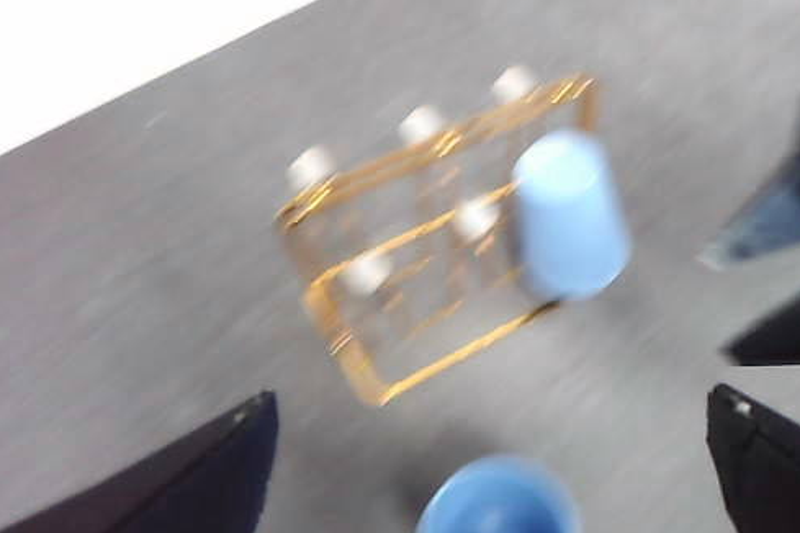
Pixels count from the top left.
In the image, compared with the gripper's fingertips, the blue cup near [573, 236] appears higher.
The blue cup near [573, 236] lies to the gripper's right.
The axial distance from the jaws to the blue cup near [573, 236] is 38.2 centimetres.
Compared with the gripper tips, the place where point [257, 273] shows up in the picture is higher.
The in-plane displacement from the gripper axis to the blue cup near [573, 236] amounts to 5.7 centimetres to the right and 9.4 centimetres down.
